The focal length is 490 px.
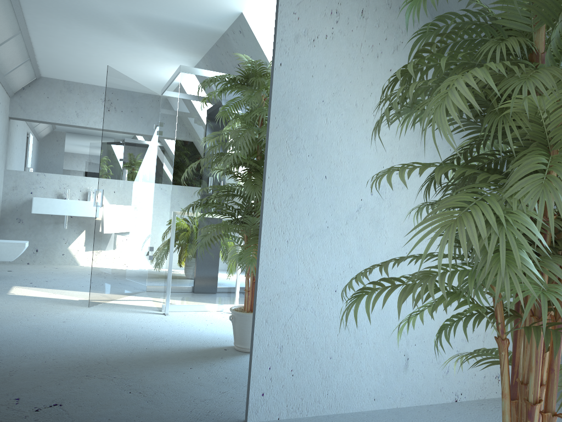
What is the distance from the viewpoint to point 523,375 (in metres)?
1.25

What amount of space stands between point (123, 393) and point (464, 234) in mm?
1519

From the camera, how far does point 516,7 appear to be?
4.07ft

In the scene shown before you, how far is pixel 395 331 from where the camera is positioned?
236 centimetres

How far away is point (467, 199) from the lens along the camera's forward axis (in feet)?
3.31

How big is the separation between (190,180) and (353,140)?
78cm

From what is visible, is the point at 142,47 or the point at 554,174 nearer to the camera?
the point at 554,174

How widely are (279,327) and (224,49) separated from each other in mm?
1203

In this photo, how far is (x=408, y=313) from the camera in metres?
2.39

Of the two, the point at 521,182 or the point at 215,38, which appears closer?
the point at 521,182

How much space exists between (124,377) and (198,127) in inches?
40.5

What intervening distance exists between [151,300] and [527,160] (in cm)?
144

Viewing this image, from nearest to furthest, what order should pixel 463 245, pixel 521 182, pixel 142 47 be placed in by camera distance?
pixel 463 245 < pixel 521 182 < pixel 142 47

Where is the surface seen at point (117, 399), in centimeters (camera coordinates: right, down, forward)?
(-63, 73, 188)

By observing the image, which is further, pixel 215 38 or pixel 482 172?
pixel 215 38

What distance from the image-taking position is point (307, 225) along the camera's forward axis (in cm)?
216

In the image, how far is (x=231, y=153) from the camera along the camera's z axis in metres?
2.04

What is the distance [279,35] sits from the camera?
2.09m

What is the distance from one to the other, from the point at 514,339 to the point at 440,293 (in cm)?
117

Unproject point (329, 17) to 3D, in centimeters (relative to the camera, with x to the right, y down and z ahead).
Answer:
(22, -87, 219)

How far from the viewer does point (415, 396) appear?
2411 mm

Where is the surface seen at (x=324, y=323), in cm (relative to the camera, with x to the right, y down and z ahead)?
(20, 51, 221)

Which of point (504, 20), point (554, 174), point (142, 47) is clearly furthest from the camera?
point (142, 47)
